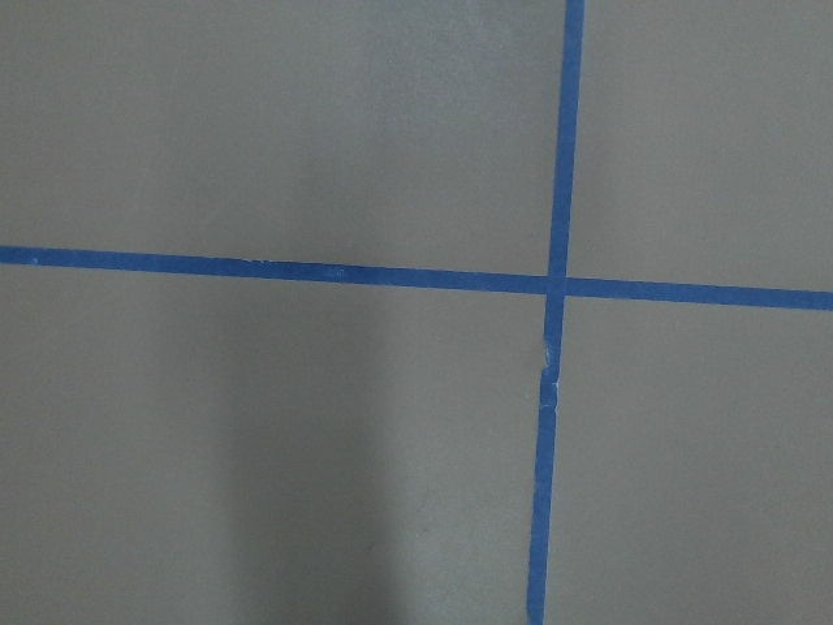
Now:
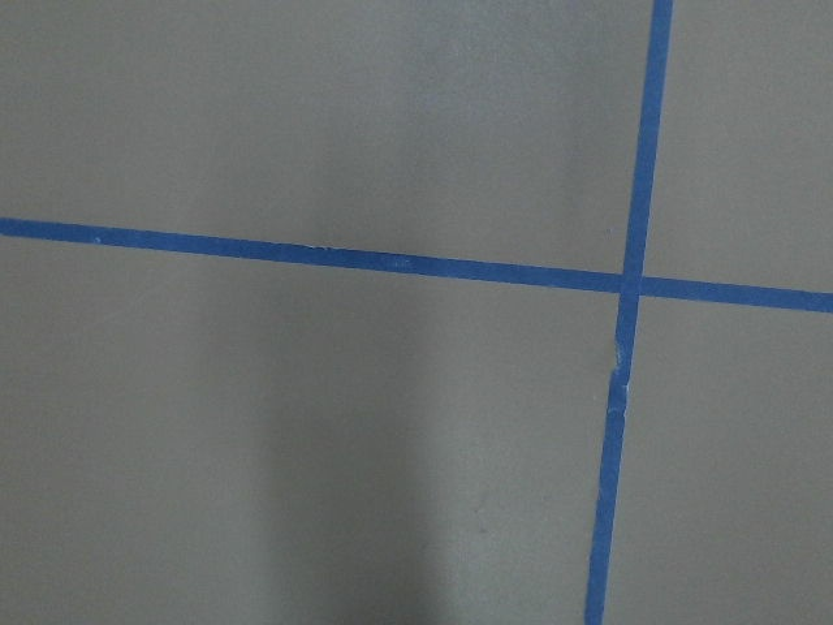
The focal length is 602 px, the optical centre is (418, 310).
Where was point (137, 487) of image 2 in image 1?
[82, 505]
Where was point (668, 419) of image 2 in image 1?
[597, 413]
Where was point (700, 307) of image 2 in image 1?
[622, 305]
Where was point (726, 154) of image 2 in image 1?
[640, 159]
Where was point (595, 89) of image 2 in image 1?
[514, 101]
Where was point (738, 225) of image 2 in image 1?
[654, 226]
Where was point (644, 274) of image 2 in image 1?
[568, 275]
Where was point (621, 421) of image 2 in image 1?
[553, 416]
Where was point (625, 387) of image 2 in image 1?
[555, 384]
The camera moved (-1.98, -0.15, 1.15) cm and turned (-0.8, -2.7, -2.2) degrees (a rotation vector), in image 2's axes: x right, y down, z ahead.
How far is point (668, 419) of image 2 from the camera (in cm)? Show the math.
Match in image 1: (597, 413)
Lens distortion: small
With the camera's turn undone = (597, 413) rotated by (0.8, 2.7, 2.2) degrees = (624, 413)
Disparity in x = 624 - 668 = -44 px
Pixels from centre = 624 - 418 = 206 px
Depth = (focal length · move right - pixels from centre · move ahead) / disparity = (602 · (-1.98) - 206 · 1.15) / (-44) = (-1191.96 - 236.9) / (-44) = -1428.86 / (-44) = 32.5 cm
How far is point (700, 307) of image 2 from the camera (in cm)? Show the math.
Match in image 1: (622, 305)
Lens distortion: small
With the camera's turn undone = (622, 305) rotated by (0.8, 2.7, 2.2) degrees = (654, 305)
Disparity in x = 654 - 700 = -46 px
Pixels from centre = 654 - 418 = 236 px
Depth = (focal length · move right - pixels from centre · move ahead) / disparity = (602 · (-1.98) - 236 · 1.15) / (-46) = (-1191.96 - 271.4) / (-46) = -1463.36 / (-46) = 31.8 cm
